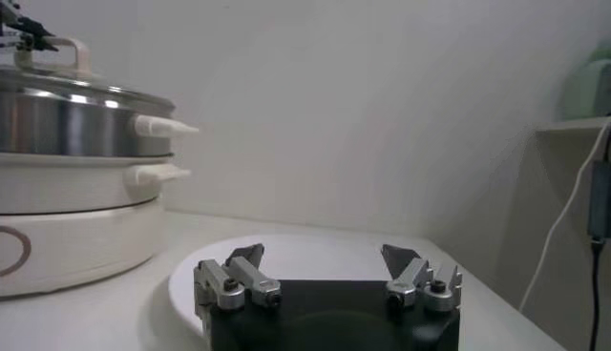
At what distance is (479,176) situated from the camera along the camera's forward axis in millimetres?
711

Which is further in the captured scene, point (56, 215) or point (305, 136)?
point (305, 136)

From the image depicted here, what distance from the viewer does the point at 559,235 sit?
71.4cm

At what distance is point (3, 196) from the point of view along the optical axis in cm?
29.2

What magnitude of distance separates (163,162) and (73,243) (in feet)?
0.45

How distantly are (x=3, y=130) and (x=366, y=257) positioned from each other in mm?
475

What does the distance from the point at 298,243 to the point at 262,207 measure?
0.24 metres

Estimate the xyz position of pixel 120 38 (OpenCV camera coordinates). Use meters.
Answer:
(-0.410, -0.301, 0.674)

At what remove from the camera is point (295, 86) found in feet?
2.25

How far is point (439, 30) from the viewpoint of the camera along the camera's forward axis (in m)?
0.67

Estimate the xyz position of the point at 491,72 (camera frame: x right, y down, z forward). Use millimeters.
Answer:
(400, -230, 681)

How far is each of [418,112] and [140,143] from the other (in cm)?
55.8

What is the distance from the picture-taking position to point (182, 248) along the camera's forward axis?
1.649ft

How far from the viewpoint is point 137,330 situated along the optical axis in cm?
28.9

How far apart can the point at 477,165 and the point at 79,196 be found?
0.73 m

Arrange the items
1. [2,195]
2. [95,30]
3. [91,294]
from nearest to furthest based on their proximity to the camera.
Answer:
[2,195] → [91,294] → [95,30]

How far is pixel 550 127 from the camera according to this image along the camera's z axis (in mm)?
673

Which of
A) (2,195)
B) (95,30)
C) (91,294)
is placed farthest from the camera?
(95,30)

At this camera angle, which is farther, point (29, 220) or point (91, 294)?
point (91, 294)

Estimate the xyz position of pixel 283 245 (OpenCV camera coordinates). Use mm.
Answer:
(-41, 108, 494)

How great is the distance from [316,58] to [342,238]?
39.2cm

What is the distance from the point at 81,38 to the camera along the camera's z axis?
674 mm
